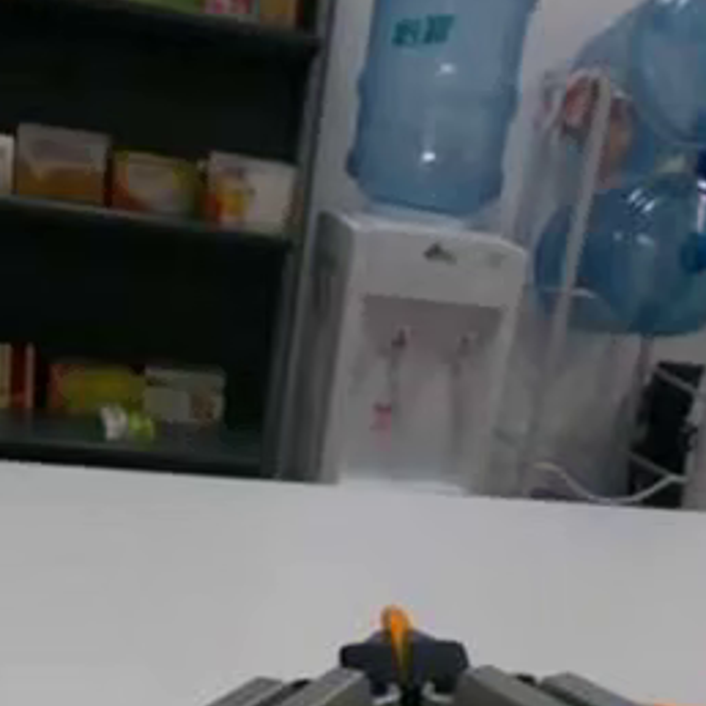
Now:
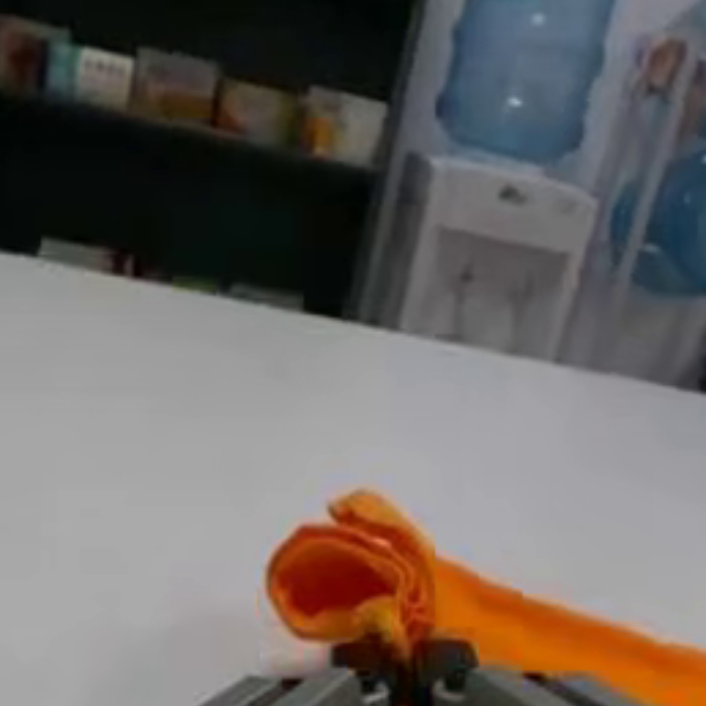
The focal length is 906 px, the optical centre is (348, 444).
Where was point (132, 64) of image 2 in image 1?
[12, 143]
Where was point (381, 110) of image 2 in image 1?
[290, 173]
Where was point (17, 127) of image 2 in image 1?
out of view
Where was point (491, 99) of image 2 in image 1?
[405, 155]
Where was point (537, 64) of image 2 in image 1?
[450, 115]
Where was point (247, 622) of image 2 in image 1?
out of view
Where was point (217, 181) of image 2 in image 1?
[118, 259]
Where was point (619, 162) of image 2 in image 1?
[537, 203]
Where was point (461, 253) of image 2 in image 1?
[389, 317]
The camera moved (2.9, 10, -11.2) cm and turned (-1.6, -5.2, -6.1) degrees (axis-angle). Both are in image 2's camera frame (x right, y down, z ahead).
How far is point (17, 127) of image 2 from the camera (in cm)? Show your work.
Same point in image 1: out of view, so can't triangulate
Depth ~ 171.8 cm
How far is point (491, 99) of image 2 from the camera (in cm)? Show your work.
Same point in image 1: (405, 155)
Lens distortion: small
Without the rotation = (405, 155) rotated by (1.6, 5.2, 6.1) degrees = (522, 136)
Disparity in y = 136 - 99 = 37 px
Pixels from centre = 136 - 444 = -308 px
Depth = (focal length * move down - pixels from centre * move ahead) / disparity = (906 * 10 - (-308) * (-11.2)) / 37 = (9060 - 3449.6) / 37 = 5610.4 / 37 = 151.6 cm
